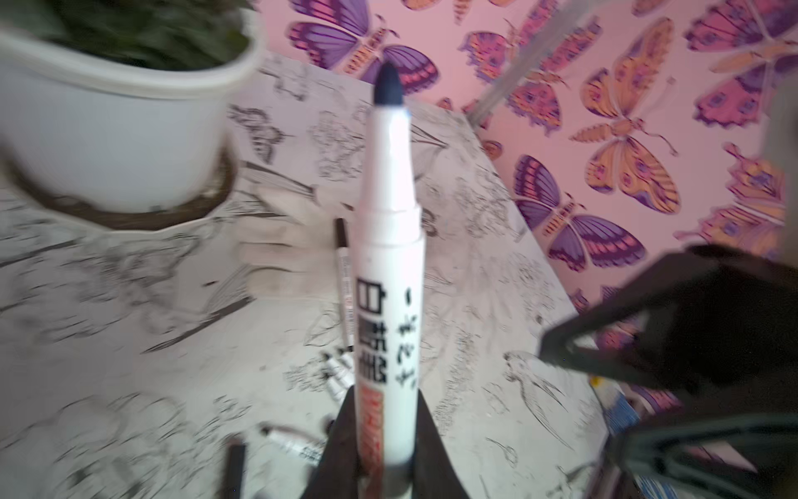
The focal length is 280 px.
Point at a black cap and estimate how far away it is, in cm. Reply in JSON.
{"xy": [389, 92], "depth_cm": 4.5}
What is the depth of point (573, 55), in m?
0.607
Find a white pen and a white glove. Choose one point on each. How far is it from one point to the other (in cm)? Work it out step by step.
White pen: pixel (386, 238), depth ≈ 4.7 cm
White glove: pixel (286, 245), depth ≈ 29.1 cm
Difference across the image ≈ 10.3 cm
Depth difference = 29.1 − 4.7 = 24.4 cm
Total distance = √(difference across the image² + depth difference²) = √(10.3² + 24.4²) = 26.5 cm
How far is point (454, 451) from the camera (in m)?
0.302
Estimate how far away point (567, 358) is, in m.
0.128
